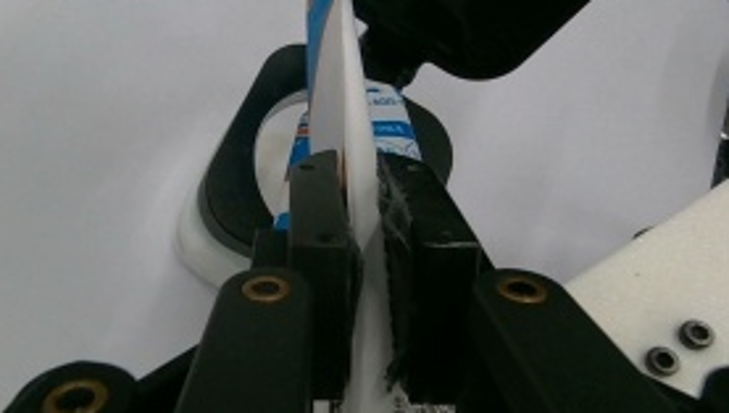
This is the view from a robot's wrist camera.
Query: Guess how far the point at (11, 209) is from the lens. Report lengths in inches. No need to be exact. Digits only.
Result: 8
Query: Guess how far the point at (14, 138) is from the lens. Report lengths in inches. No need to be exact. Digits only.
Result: 8
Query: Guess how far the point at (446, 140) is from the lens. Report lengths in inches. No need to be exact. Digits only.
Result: 8
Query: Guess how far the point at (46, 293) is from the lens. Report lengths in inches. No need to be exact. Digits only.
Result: 8
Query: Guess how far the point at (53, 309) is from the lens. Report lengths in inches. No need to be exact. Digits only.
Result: 8
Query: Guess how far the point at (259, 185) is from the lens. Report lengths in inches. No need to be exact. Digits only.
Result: 7
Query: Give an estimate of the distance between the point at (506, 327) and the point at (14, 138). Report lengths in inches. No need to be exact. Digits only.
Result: 9
